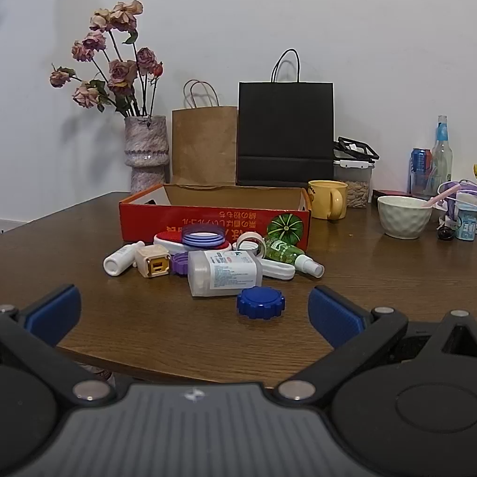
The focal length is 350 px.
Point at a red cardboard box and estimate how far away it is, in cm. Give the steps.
Pixel: (154, 210)
Opposite edges: (120, 211), (309, 219)
Span in pixels = √((309 - 120)² + (219 - 211)²) = 189 px
Real span ≈ 32.8 cm
Distance = focal length · real span / span in pixels = 350 · 32.8 / 189 = 60.7 cm
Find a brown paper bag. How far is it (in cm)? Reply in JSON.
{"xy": [204, 134], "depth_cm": 99.6}
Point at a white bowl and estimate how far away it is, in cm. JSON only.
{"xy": [405, 219], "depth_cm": 57.7}
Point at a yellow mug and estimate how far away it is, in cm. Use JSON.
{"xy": [326, 193], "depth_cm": 74.8}
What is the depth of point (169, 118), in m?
1.080
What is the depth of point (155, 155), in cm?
100.6
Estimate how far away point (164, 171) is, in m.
1.062
